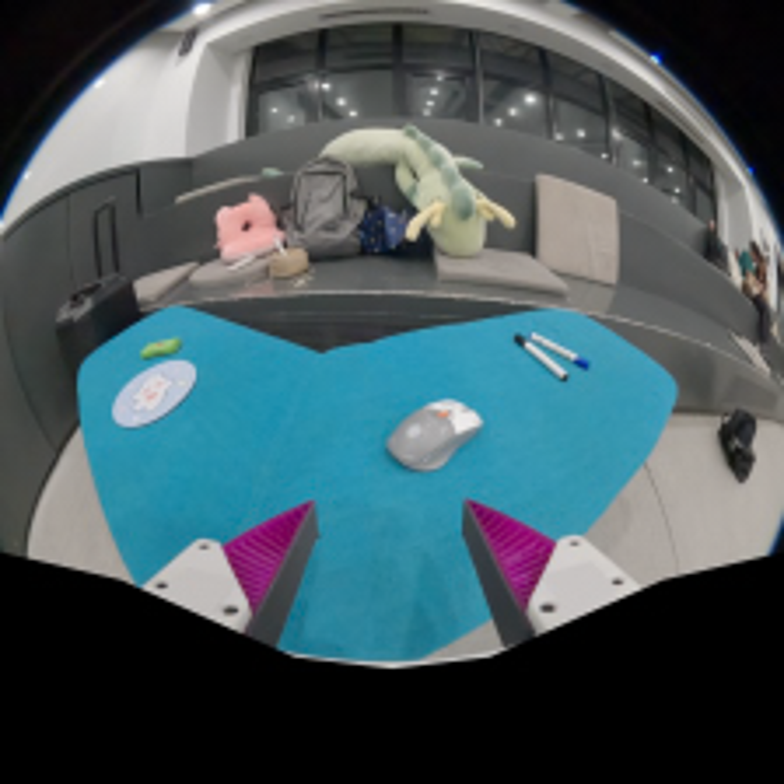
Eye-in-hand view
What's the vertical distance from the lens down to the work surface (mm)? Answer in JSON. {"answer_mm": 277}
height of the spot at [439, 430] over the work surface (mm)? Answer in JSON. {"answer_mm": 34}
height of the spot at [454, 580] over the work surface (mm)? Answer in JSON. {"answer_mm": 0}
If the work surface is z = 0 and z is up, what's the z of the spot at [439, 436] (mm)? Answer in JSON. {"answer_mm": 31}
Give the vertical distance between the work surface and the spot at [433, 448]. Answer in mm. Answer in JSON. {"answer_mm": 24}
